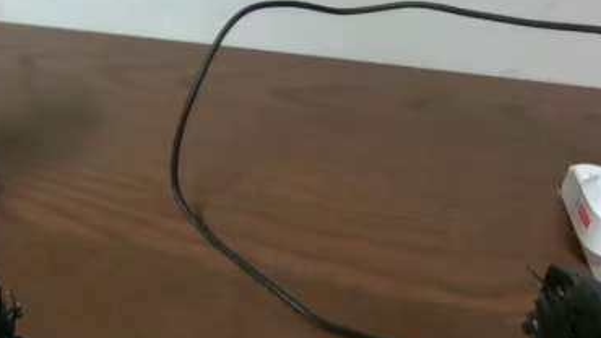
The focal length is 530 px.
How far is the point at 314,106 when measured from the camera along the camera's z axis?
50.1 centimetres

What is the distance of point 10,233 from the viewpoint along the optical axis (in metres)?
0.344

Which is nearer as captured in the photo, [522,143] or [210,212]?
[210,212]

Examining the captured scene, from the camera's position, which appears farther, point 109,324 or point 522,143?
point 522,143

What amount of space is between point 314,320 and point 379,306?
3.9 cm

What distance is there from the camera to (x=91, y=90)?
0.513 m

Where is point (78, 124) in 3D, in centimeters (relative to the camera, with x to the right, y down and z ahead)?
(-20.0, -4.0, 46.0)

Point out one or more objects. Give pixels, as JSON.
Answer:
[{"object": "cable", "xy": [220, 244]}]

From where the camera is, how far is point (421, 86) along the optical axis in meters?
0.541

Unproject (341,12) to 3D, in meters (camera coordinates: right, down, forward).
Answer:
(0.044, -0.169, 0.561)

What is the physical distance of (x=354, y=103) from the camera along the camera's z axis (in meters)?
0.510

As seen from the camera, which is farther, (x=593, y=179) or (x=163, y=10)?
(x=163, y=10)

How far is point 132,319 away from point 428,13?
41.6 cm

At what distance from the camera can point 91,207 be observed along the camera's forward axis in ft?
1.213

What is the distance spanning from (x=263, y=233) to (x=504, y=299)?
5.91 inches

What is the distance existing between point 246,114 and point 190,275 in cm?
20.0

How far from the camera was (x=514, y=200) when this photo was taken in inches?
15.64

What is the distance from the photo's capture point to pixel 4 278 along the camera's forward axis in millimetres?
312
